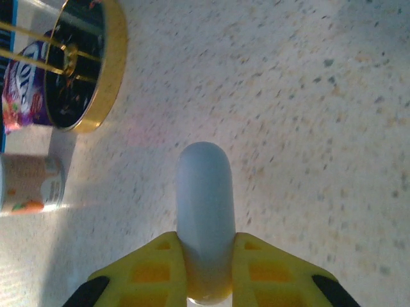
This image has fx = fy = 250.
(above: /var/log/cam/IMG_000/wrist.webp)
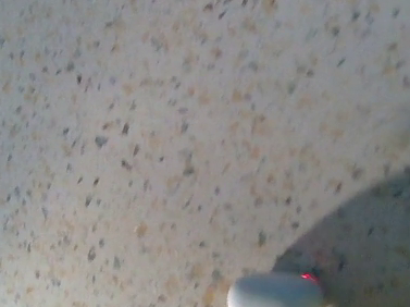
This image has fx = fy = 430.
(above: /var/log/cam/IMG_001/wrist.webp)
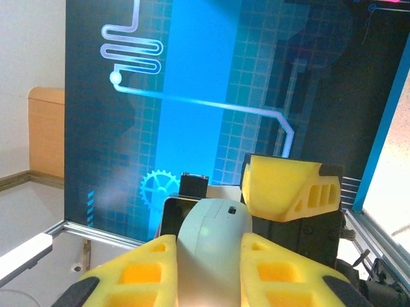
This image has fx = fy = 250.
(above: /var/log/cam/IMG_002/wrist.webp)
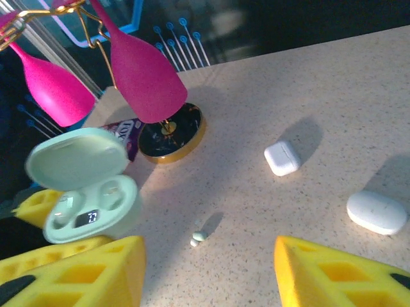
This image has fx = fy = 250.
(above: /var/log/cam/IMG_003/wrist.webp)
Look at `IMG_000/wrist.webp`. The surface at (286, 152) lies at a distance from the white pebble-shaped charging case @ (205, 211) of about 2.7 inches.
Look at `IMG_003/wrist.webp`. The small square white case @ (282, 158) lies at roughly 15.1 inches from the camera.
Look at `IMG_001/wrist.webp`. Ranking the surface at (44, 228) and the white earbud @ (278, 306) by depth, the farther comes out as the surface at (44, 228).
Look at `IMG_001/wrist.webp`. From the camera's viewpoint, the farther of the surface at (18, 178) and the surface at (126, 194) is the surface at (18, 178).
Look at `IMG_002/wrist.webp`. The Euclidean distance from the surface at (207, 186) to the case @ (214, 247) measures 4.6 inches.
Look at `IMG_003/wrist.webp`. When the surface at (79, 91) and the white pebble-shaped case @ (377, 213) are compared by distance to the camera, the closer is the white pebble-shaped case @ (377, 213).
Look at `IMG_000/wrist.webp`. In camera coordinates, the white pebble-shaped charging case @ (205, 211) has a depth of 3.3 inches.
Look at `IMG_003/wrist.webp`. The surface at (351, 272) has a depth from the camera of 2.7 inches.
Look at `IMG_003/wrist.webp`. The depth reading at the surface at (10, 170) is 24.9 inches.
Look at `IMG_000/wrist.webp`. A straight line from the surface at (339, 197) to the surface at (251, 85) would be 3.0 inches long.
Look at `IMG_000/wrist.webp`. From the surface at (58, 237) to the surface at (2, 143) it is 15.3 inches.
